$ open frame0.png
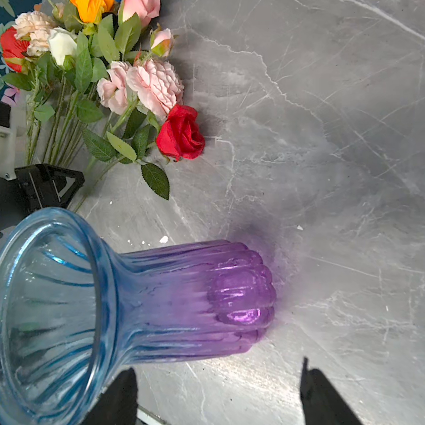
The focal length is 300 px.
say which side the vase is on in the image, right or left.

left

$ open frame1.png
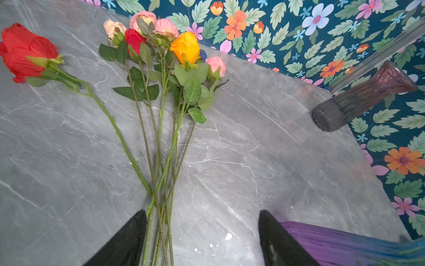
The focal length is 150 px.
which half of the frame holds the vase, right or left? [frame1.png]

right

